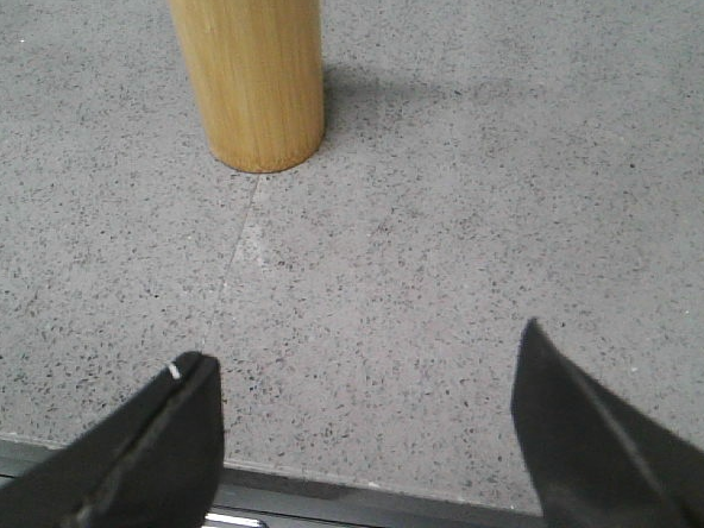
In order to align with the bamboo cylinder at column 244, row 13, should the arm translate left or right?
Answer: left
Which vertical adjustment, up or down in the camera picture, aims the jaws straight at the bamboo cylinder?
Answer: up
With 100 mm more along my pointing direction, would I still be short of the bamboo cylinder? Answer yes or no.
Answer: yes
